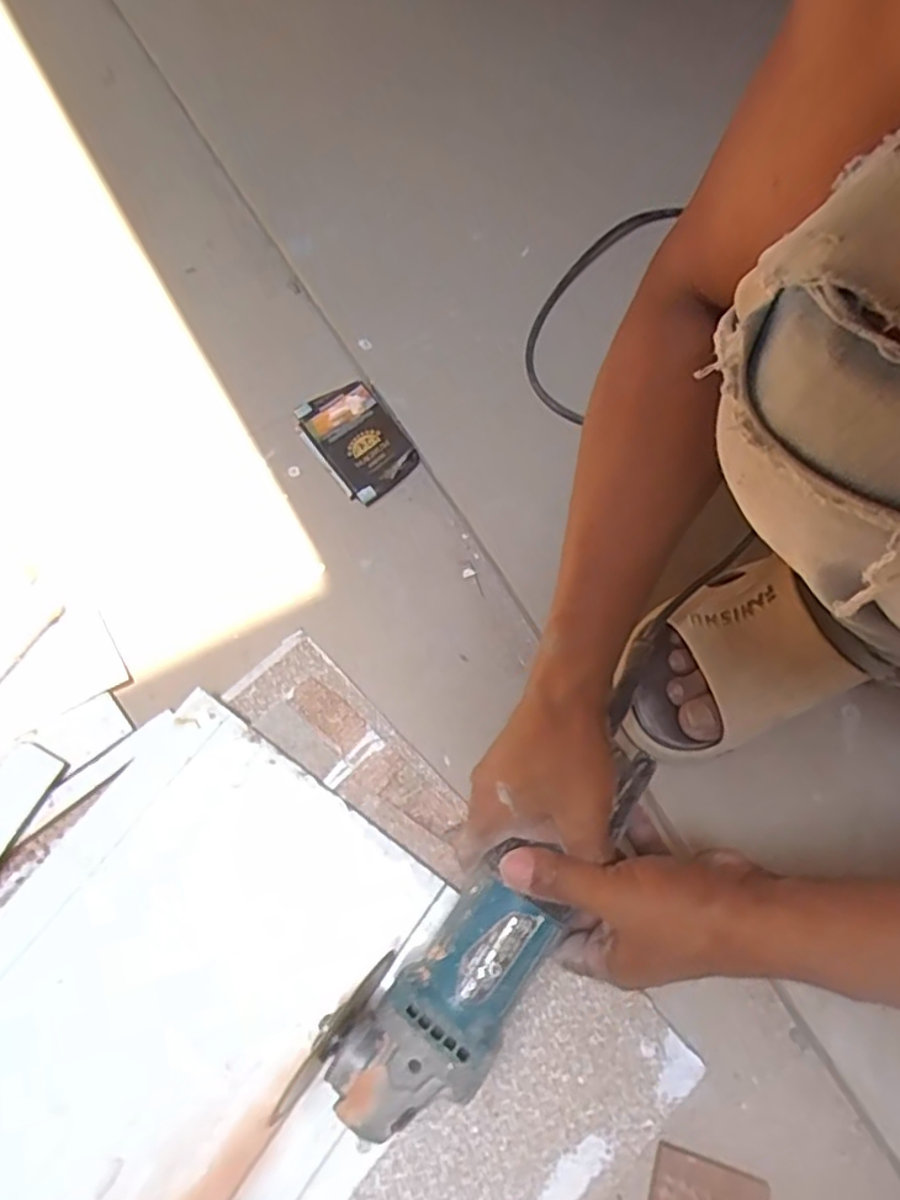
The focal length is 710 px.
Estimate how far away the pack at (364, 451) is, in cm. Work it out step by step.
Opposite edges: (320, 395), (393, 489)
True size: about 10.0 cm
Size in the image = sqrt((393 - 320)^2 + (489 - 395)^2) = 119 px
Distance from the camera = focal length * true size / size in the image = 710 * 10.0 / 119 = 59.7 cm
